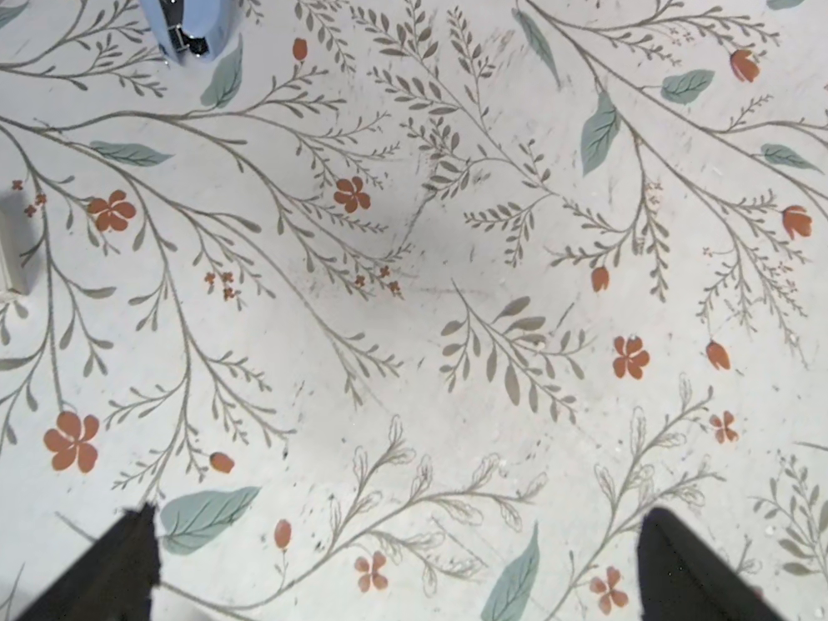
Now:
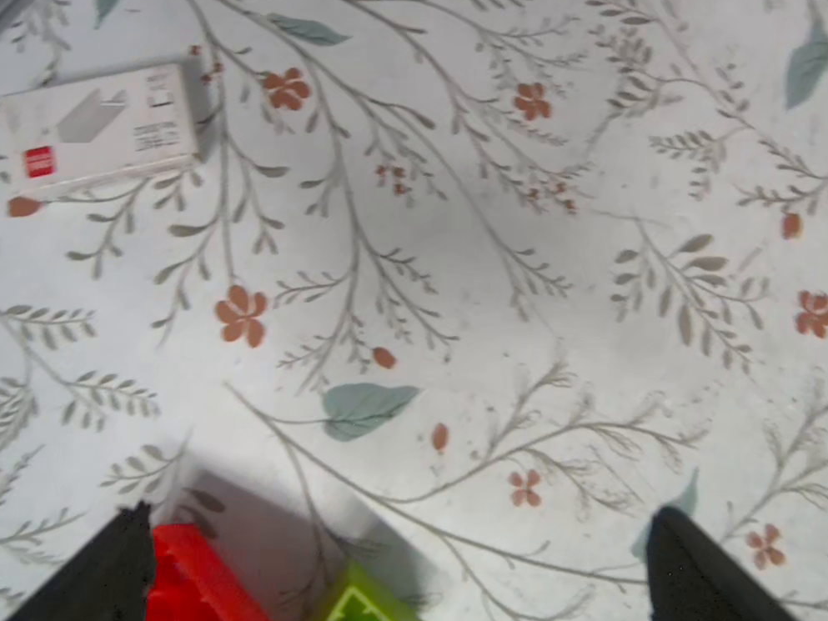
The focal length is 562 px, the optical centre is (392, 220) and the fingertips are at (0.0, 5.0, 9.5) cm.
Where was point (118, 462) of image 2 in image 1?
out of view
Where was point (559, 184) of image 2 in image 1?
[383, 268]
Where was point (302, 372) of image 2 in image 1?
[138, 489]
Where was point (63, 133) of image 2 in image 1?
out of view
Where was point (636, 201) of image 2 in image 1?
[457, 274]
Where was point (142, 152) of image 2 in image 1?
out of view
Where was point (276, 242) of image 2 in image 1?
[106, 362]
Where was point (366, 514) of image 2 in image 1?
out of view
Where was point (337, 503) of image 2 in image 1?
out of view
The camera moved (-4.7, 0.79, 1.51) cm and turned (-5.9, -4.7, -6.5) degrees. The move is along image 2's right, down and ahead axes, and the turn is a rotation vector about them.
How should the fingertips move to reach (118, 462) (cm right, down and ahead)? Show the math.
Same point in image 1: out of view, so can't triangulate
Depth by eye ~ 17.8 cm
Right of the camera ~ -8.7 cm
Down from the camera ~ 7.2 cm
From the fingertips = (right, down, depth) - fingertips = (-8.7, 7.2, 17.8) - (0.0, 5.0, 9.5) = (-8.7, 2.2, 8.3) cm
Between the fingers? no
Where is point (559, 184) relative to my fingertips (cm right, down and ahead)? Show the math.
Same point in image 1: (383, 268)
Lens distortion: small
Corrected for the turn = (383, 268) rotated by (5.9, 4.7, 6.5) degrees = (427, 211)
Parallax in x = 427 - 559 = -132 px
Pixels from centre = 427 - 392 = 35 px
Depth = (focal length * move right - pixels from centre * move ahead) / parallax = (562 * (-4.7) - 35 * 1.51) / (-132) = (-2641.4 - 52.85) / (-132) = -2694.25 / (-132) = 20.4 cm
Right of the camera = (x - centre x) * depth / focal length = (559 - 392) * 20.4 / 562 = 6.1 cm
Down from the camera = (y - centre y) * depth / focal length = (184 - 220) * 20.4 / 562 = -1.3 cm
From the fingertips = (right, down, depth) - fingertips = (6.1, -1.3, 20.4) - (0.0, 5.0, 9.5) = (6.1, -6.3, 10.9) cm
Between the fingers? no
